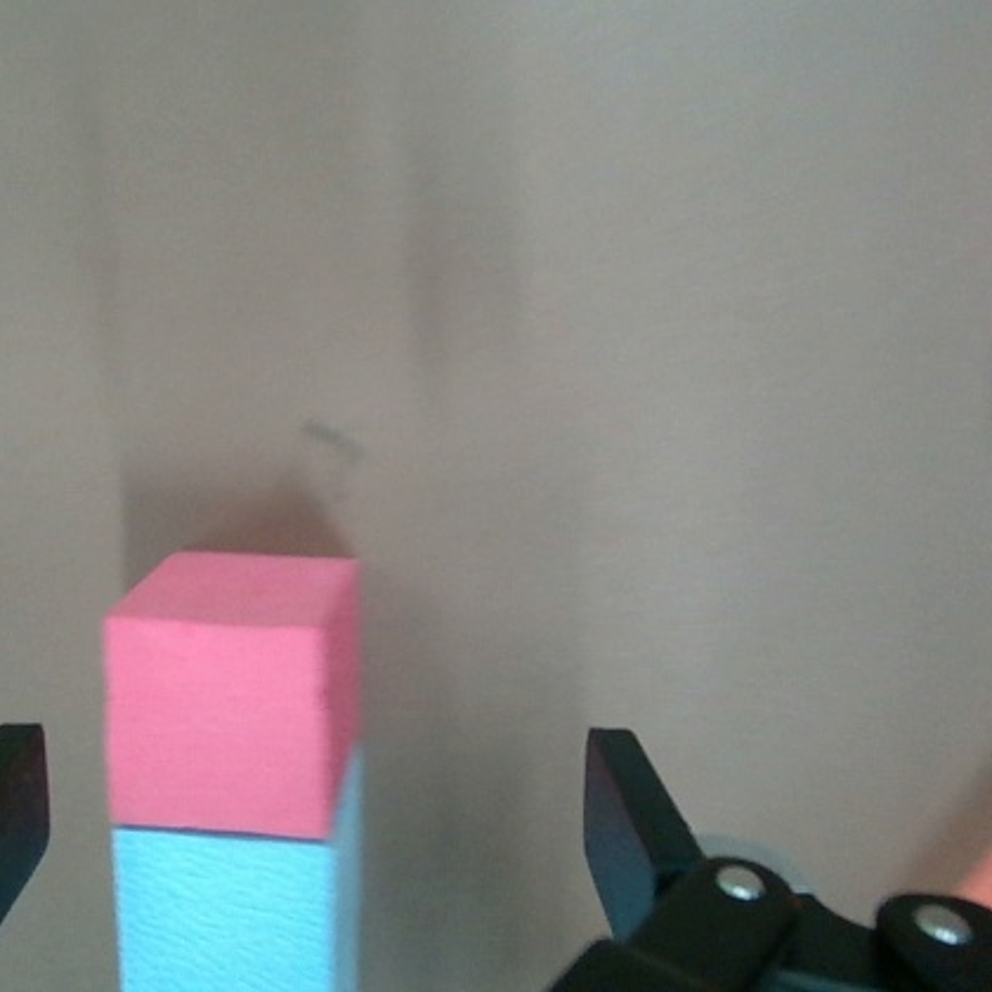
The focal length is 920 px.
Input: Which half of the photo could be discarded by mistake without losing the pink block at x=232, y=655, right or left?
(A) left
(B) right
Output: (B)
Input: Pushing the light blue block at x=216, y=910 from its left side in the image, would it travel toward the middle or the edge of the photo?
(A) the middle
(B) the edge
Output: (A)
